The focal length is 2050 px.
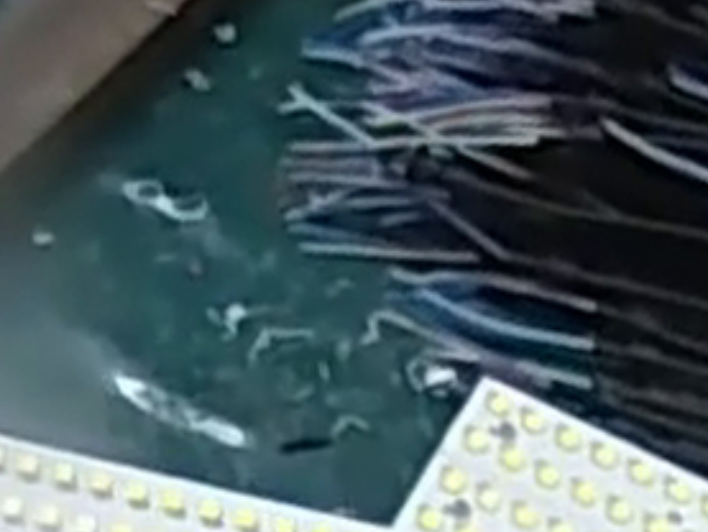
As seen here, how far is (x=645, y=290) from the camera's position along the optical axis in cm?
42.9

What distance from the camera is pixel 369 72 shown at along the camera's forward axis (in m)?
0.44

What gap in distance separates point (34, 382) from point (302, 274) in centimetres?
6.2

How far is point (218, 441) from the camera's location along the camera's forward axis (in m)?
0.41

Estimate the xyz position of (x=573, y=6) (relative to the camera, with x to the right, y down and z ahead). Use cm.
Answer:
(4.4, -5.3, 42.0)

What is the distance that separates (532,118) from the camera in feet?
1.39

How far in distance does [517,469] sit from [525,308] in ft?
0.24

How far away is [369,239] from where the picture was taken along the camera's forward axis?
44.1 cm

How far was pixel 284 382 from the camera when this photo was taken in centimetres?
42.2

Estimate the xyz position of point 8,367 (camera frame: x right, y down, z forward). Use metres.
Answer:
(-0.072, 0.021, 0.422)

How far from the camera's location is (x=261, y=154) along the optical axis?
1.499 feet

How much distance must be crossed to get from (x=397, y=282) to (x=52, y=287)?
0.240 feet

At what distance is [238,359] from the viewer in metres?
0.42

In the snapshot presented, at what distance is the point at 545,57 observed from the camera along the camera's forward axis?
0.43 meters

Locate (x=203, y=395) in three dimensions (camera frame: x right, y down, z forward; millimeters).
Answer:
(-31, 26, 420)
